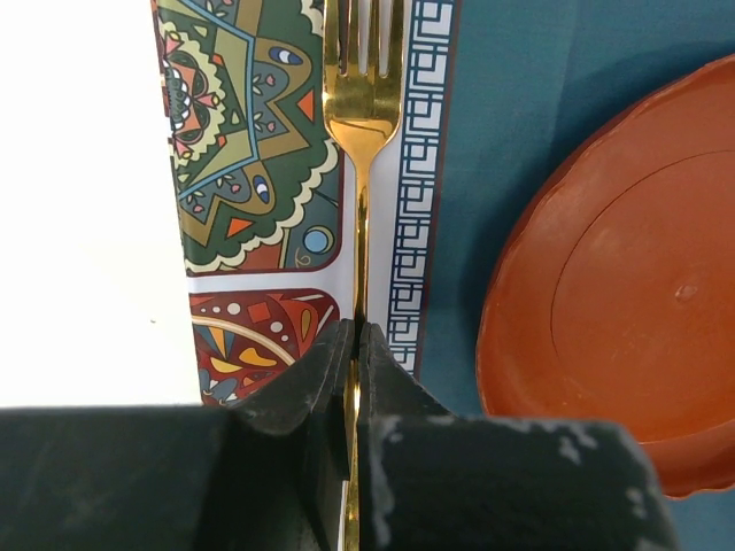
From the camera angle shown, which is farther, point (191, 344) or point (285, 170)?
point (191, 344)

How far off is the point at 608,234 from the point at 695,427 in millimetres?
105

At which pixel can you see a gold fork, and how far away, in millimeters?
[363, 103], 127 millimeters

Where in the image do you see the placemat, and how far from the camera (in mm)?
[494,171], 148 mm

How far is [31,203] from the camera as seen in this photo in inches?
5.58

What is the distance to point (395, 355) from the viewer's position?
0.173 m

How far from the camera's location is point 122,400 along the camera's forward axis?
174mm

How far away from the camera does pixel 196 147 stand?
0.434 ft

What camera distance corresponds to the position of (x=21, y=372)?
16.5cm

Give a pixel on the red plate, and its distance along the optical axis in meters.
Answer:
(619, 310), 0.170 meters

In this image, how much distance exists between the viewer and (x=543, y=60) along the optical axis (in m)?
0.135

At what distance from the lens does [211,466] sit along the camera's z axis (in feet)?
0.108

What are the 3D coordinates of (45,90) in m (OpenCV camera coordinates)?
(-0.095, -0.055, 0.129)

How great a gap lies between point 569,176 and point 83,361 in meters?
0.185

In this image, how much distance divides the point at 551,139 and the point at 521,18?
0.037 m

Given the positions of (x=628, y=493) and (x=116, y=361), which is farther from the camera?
(x=116, y=361)

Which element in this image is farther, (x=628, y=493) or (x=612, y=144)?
(x=612, y=144)

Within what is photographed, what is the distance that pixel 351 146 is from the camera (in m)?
0.132

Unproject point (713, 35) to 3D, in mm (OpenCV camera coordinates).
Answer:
(103, -74, 135)

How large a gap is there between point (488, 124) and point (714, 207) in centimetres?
8.8
